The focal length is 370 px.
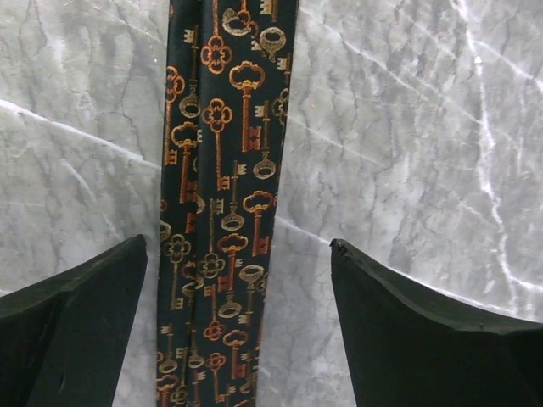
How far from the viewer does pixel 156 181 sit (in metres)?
0.142

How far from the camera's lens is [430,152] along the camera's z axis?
0.169 m

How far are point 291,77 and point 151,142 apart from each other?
0.058 m

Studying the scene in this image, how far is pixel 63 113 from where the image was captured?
12.4cm

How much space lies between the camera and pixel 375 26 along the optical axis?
139 mm

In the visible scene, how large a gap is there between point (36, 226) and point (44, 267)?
0.74 inches

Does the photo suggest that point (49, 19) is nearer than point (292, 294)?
Yes

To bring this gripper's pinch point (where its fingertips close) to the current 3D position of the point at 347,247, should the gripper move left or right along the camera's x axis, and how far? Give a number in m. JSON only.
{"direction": "right", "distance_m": 0.042}

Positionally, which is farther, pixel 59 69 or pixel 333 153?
pixel 333 153

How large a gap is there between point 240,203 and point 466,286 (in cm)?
14.7

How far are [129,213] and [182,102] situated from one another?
5.1 centimetres

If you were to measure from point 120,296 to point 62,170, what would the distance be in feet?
0.174

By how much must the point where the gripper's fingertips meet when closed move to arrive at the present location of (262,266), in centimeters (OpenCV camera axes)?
(1.0, 1.0, 1.2)

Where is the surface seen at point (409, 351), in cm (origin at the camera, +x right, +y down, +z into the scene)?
(2.7, 2.9, 7.4)

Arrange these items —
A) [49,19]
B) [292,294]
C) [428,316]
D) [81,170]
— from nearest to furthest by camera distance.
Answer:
[428,316] < [49,19] < [81,170] < [292,294]

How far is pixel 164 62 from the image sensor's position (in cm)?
12.6

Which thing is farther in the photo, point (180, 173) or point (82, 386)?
point (180, 173)

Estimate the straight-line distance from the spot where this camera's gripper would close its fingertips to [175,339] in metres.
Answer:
0.057

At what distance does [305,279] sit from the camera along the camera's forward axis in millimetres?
181

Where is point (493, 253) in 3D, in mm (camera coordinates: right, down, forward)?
(120, 27, 206)

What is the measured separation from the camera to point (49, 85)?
119 mm

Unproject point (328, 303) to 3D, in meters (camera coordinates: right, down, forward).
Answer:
(0.029, 0.052, 0.191)

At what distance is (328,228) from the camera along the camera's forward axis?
172mm

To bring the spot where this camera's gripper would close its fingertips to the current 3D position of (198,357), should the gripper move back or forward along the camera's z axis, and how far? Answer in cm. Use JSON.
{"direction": "forward", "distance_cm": 2.3}

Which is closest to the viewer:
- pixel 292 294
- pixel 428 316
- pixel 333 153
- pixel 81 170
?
pixel 428 316

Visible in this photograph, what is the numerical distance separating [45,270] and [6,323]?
0.305 feet

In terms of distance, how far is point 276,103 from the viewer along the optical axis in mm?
131
